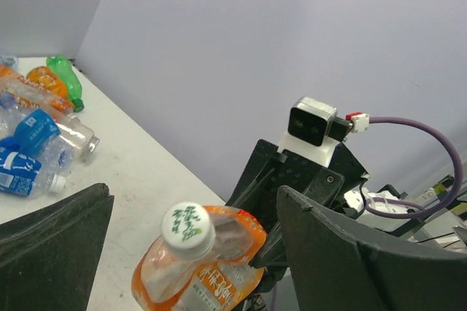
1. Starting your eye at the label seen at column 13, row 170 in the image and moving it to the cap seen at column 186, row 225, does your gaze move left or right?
right
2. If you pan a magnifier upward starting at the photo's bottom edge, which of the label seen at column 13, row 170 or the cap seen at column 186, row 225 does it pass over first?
the cap
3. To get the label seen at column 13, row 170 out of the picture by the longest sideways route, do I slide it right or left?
right
